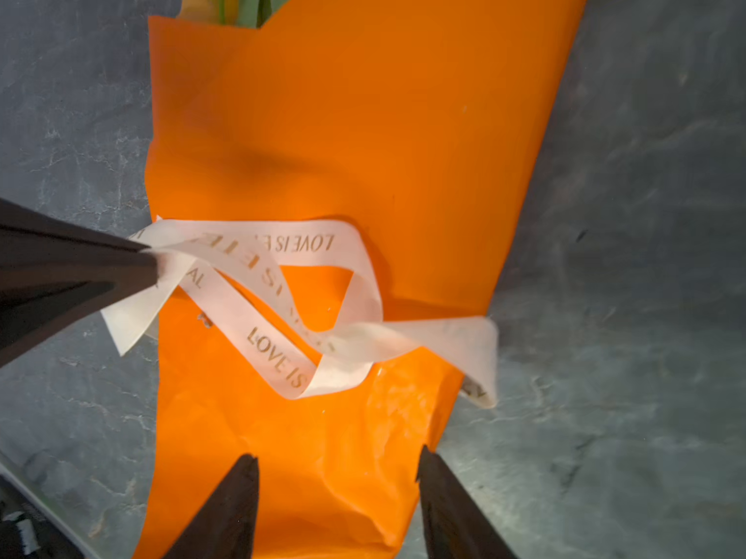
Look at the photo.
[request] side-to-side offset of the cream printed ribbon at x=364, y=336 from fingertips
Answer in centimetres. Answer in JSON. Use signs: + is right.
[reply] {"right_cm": 1.4}
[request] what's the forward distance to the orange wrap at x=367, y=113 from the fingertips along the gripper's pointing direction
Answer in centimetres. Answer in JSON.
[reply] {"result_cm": 12.8}
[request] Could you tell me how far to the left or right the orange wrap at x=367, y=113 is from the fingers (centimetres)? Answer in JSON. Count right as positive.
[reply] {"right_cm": 1.8}
